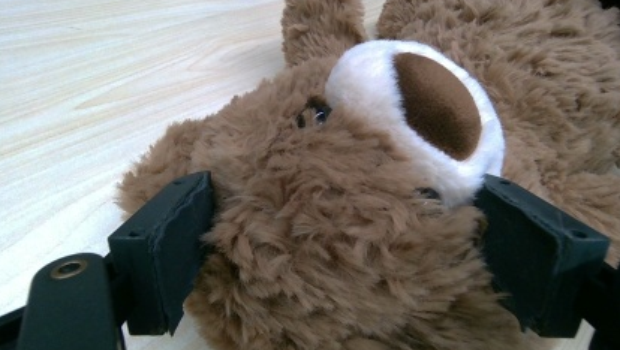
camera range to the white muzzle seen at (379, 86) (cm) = 9
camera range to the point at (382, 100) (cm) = 9
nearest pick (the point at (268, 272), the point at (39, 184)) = point at (268, 272)
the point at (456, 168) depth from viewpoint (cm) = 8
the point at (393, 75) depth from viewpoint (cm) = 9
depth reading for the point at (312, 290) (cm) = 8
